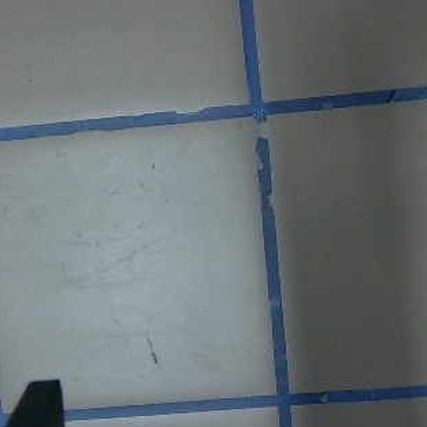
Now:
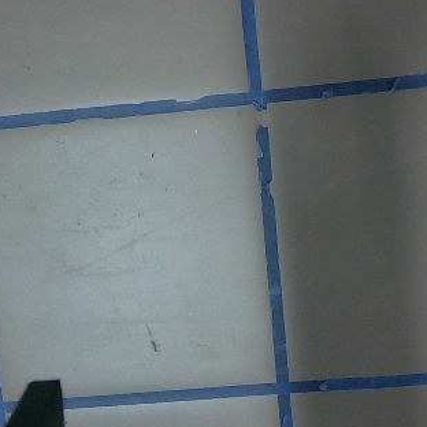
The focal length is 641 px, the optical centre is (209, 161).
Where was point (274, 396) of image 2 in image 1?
[274, 408]
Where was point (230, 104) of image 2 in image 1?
[230, 116]
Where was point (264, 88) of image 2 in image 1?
[264, 100]
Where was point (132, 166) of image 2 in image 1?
[132, 177]
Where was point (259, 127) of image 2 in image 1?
[259, 139]
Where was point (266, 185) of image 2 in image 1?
[266, 196]
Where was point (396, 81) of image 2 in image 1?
[395, 93]
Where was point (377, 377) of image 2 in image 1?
[377, 389]
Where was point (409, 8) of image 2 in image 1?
[408, 21]
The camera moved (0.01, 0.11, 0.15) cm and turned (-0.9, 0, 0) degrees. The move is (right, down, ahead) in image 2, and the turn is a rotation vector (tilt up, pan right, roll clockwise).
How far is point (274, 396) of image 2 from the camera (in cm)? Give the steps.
Same point in image 1: (274, 408)
Lens distortion: small
Corrected for the turn = (274, 408) rotated by (0.9, 0, 0) degrees = (274, 397)
Shift in y = 397 - 396 = 1 px, too small to triangulate
Depth ≈ 52.4 cm
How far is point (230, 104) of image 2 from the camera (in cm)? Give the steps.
Same point in image 1: (230, 116)
Lens distortion: small
Corrected for the turn = (230, 116) rotated by (0.9, 0, 0) degrees = (230, 106)
Shift in y = 106 - 104 = 2 px, too small to triangulate
Depth ≈ 48.4 cm
